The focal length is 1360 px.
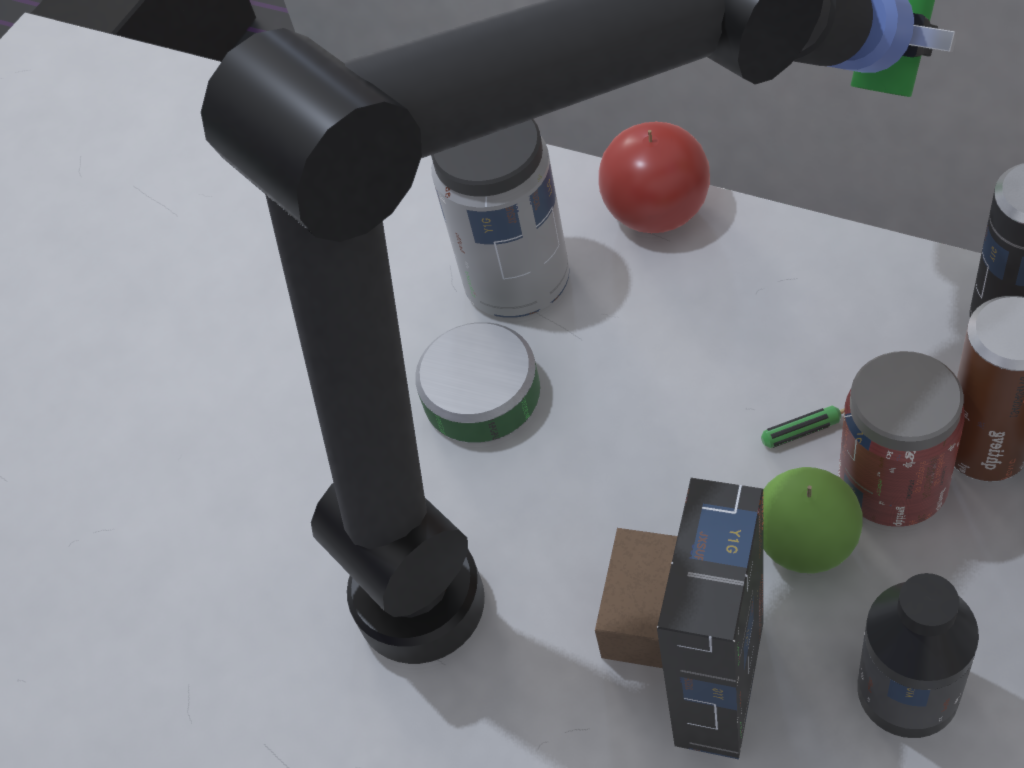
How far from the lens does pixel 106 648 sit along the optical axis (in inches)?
35.62

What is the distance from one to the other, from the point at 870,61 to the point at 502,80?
0.294m

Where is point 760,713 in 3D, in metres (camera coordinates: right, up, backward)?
(0.149, -0.197, -0.814)

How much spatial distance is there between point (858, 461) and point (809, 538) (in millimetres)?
56

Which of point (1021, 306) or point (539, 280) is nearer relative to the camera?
point (1021, 306)

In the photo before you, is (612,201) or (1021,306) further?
(612,201)

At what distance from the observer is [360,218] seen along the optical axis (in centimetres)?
57.6

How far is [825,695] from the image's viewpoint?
0.814m

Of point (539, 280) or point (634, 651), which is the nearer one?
point (634, 651)

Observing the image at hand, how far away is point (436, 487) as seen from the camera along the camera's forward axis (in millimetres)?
937

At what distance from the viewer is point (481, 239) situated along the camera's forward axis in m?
0.933

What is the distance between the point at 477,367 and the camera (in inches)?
37.24

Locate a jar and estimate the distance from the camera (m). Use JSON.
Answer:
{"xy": [504, 220], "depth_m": 0.915}

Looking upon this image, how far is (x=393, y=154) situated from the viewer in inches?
22.32

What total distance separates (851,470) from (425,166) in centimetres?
45.3

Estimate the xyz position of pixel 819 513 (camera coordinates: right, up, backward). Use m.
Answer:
(0.184, -0.078, -0.817)

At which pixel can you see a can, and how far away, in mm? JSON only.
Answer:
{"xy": [478, 382], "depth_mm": 939}

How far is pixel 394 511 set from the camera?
0.752 meters

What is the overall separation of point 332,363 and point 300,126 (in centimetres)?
14.7
